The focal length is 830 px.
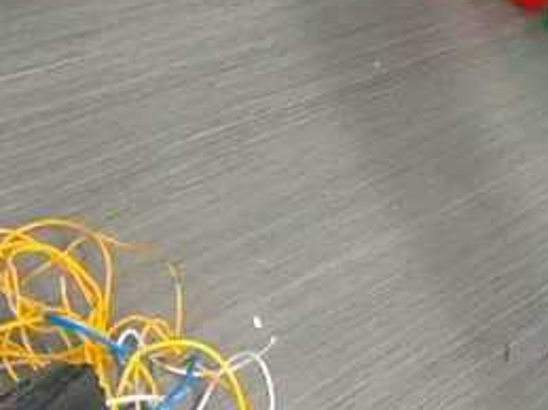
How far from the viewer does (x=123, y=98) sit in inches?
15.47

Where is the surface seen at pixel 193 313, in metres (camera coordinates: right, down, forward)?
(-0.035, 0.049, 0.371)

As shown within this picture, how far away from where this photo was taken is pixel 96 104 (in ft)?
1.266

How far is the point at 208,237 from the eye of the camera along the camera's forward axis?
38.7 centimetres

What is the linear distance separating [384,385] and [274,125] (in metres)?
0.141

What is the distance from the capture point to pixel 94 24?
15.74 inches

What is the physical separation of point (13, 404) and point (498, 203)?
40.0 centimetres

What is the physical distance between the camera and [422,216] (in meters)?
0.450

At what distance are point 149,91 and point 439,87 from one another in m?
0.179

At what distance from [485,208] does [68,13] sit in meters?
0.244

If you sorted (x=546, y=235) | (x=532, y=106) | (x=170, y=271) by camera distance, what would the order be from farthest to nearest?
(x=532, y=106) → (x=546, y=235) → (x=170, y=271)

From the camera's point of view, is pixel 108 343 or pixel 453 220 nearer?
pixel 108 343

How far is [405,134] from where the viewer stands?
0.465 meters

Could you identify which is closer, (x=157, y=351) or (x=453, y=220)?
(x=157, y=351)

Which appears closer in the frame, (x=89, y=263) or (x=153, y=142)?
(x=89, y=263)

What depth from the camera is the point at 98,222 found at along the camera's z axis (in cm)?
36.7

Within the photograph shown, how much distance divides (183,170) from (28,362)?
113 mm

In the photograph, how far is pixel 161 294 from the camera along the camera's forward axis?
36.8 centimetres

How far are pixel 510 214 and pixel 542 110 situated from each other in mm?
85

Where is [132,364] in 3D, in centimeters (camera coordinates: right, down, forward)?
(-5.7, 6.6, 34.2)

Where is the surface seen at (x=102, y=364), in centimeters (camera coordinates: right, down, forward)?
(-6.9, 6.5, 34.1)

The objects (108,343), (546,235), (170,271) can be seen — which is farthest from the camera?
(546,235)

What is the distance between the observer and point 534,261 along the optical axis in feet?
1.565
